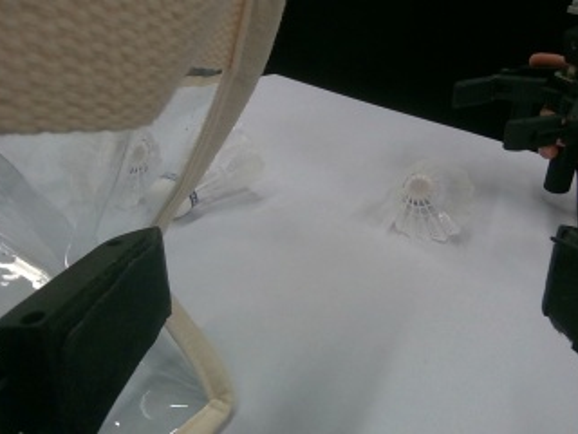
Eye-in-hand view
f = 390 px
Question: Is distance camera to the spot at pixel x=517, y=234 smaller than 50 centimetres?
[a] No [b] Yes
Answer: b

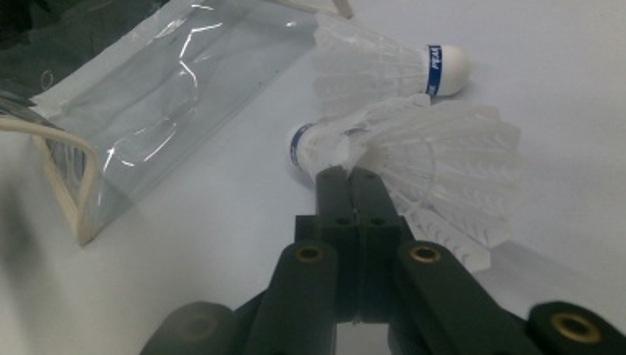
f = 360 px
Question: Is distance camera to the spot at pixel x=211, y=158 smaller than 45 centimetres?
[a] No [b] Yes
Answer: b

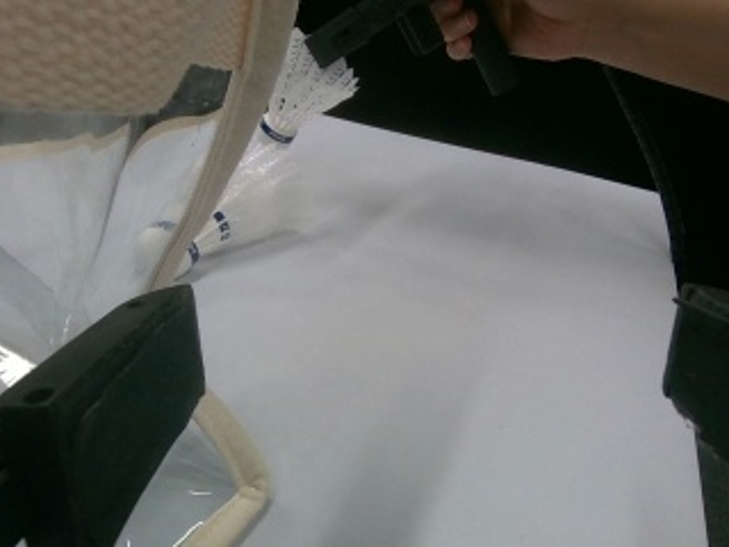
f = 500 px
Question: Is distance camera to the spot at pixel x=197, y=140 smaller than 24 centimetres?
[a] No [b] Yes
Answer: b

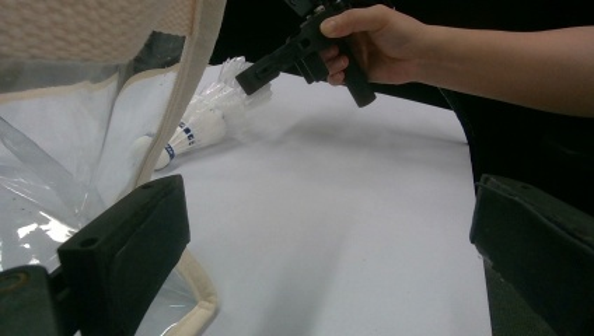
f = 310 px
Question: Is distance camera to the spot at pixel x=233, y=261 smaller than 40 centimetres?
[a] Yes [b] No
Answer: a

